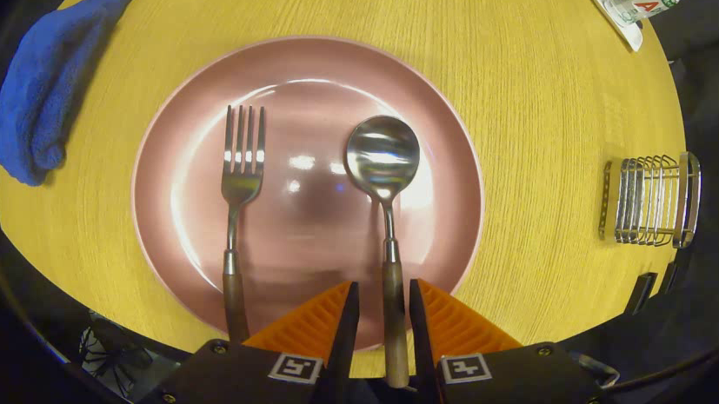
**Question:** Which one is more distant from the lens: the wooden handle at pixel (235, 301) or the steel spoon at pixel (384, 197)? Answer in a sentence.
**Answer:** Ranking the wooden handle at pixel (235, 301) and the steel spoon at pixel (384, 197) by depth, the farther comes out as the steel spoon.

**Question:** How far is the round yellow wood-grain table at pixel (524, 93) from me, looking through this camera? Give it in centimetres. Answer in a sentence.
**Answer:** The round yellow wood-grain table at pixel (524, 93) appears at a camera distance of 20.9 cm.

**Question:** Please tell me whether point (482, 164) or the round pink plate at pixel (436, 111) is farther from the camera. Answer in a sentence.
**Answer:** Of point (482, 164) and the round pink plate at pixel (436, 111), the more distant from the viewpoint is point (482, 164).

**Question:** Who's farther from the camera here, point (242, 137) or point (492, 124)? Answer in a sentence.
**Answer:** Of the two, point (242, 137) and point (492, 124), the farther is point (492, 124).

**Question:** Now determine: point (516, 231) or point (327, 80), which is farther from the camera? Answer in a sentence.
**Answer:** Looking at point (516, 231) and point (327, 80), the one further back is point (516, 231).

